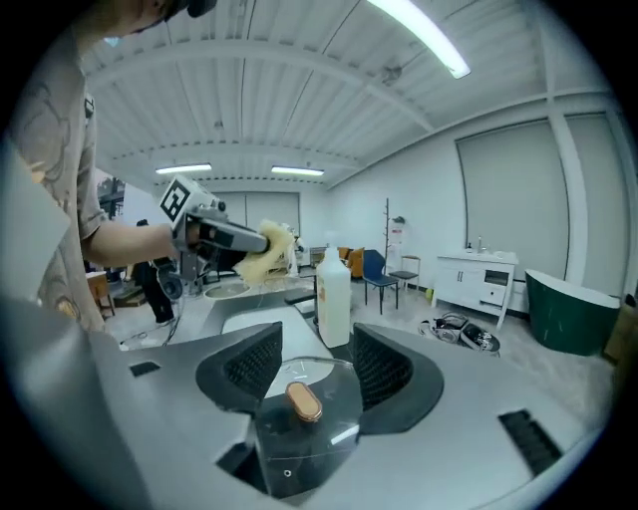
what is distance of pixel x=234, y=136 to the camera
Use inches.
about 81.8 in
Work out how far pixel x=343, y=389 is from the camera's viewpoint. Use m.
about 0.241 m
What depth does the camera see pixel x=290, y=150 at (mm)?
about 2708 mm
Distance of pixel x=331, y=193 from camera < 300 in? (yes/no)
yes
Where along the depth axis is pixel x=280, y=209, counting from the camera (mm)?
about 4784 mm
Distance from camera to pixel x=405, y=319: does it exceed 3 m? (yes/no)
no
